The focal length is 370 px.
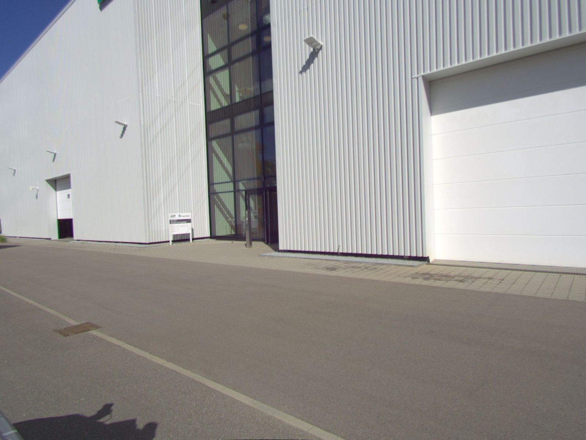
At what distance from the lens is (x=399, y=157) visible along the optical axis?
926 cm

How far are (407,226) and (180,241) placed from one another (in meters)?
12.8

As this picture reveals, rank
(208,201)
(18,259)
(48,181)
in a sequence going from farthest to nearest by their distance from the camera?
(48,181)
(208,201)
(18,259)

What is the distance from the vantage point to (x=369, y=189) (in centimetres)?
979

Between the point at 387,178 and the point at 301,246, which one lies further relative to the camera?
the point at 301,246

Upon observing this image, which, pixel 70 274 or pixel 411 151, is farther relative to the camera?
pixel 70 274

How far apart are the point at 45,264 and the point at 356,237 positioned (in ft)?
37.1

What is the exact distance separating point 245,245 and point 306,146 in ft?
23.7

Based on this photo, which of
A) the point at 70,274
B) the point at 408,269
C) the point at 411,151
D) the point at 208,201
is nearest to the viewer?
the point at 408,269

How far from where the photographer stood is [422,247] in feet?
29.5

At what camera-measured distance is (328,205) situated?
10635 millimetres

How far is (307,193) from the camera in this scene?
11.0 meters

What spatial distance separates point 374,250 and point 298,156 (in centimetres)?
362

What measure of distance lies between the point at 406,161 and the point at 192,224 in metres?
13.1

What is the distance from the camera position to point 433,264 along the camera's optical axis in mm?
9040

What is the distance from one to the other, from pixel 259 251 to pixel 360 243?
4964 mm

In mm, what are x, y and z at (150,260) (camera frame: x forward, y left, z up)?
(12658, 5053, -1376)

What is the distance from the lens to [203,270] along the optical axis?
32.7 feet

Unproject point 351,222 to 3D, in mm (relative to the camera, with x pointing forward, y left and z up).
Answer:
(10169, -1608, -67)

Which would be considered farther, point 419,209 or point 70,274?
point 70,274

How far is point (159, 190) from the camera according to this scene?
17746 millimetres

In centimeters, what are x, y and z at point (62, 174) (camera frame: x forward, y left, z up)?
(2373, 1559, 300)

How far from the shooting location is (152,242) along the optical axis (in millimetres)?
17405
